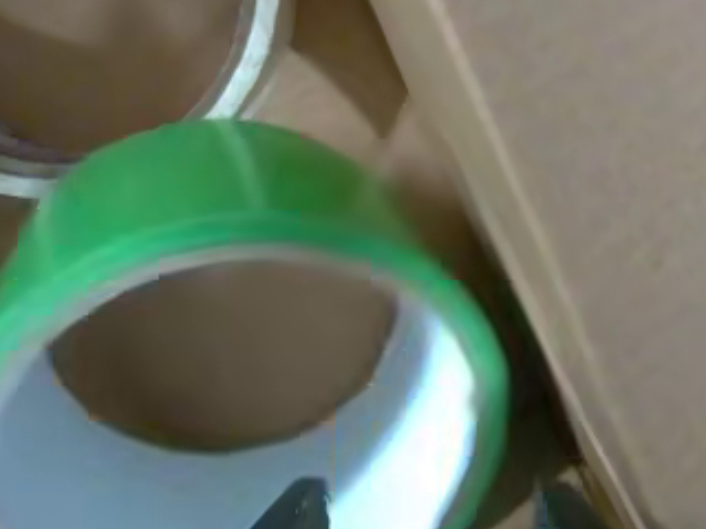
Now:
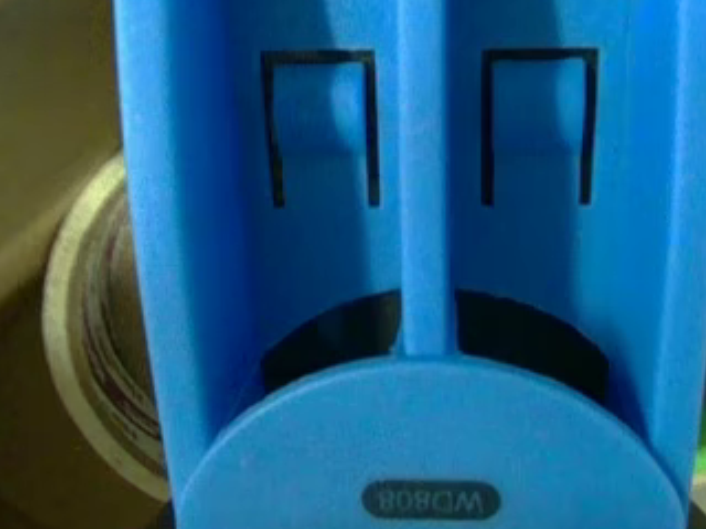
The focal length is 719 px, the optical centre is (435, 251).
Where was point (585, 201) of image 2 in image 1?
out of view
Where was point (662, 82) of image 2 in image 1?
out of view
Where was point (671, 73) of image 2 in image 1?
out of view
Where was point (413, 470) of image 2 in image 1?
out of view
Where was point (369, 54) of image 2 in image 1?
out of view
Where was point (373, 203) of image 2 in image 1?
out of view
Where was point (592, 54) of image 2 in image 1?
out of view
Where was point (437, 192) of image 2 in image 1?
out of view
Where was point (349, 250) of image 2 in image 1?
out of view
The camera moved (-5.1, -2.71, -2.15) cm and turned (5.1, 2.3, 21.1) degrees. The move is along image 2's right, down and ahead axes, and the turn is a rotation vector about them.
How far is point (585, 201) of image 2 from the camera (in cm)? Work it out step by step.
Match in image 1: out of view, so can't triangulate
Estimated depth ≈ 7.0 cm
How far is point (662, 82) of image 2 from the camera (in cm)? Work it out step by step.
Match in image 1: out of view, so can't triangulate
Estimated depth ≈ 6.2 cm
